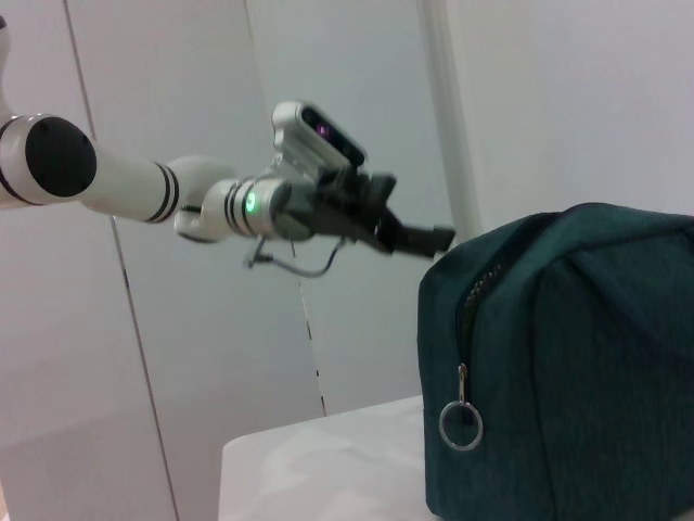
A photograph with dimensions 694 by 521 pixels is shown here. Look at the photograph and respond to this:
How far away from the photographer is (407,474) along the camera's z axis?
1.829ft

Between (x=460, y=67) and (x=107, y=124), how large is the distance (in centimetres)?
72.4

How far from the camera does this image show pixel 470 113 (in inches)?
48.78

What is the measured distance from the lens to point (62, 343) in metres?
1.392

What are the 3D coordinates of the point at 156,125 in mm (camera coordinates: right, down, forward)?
(-411, -285, 1374)

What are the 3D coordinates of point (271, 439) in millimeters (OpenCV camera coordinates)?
(-88, 188, 704)

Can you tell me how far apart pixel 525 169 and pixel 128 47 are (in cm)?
85.0

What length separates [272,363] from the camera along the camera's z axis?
1412 mm

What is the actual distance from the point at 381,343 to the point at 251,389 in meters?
0.297

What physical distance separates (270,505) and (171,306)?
933 mm

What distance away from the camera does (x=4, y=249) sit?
1377mm

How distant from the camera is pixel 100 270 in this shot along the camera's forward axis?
1.389m

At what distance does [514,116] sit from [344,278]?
507 millimetres

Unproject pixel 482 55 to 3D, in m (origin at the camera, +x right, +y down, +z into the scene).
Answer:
(0.221, -0.358, 1.145)

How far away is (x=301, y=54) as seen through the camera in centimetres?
136.7

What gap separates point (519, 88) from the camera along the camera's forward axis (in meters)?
1.035

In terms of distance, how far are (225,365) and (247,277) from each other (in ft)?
0.642

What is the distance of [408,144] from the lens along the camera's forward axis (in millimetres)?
1357
